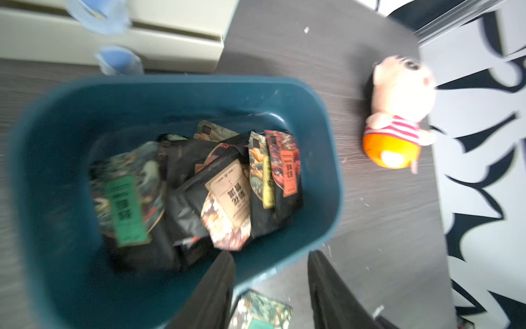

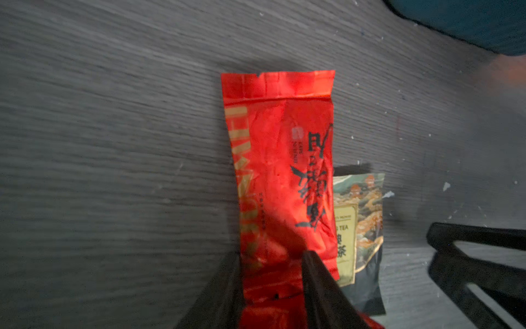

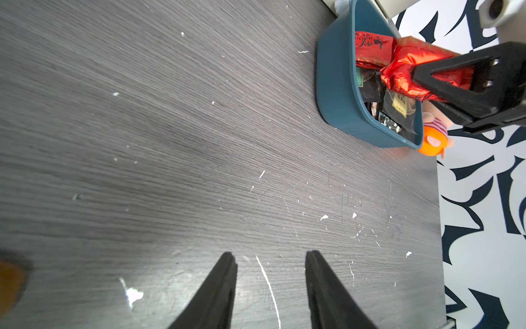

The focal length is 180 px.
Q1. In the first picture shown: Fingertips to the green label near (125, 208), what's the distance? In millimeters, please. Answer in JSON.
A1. {"result_mm": 116}

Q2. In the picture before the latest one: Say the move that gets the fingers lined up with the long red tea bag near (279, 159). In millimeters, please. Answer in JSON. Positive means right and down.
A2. {"right_mm": 6, "down_mm": -51}

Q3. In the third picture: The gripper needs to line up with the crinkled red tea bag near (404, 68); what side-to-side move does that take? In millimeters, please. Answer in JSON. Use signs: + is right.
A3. {"right_mm": 159}

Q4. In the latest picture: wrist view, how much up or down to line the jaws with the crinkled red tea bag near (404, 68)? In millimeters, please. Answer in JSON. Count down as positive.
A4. {"down_mm": -80}

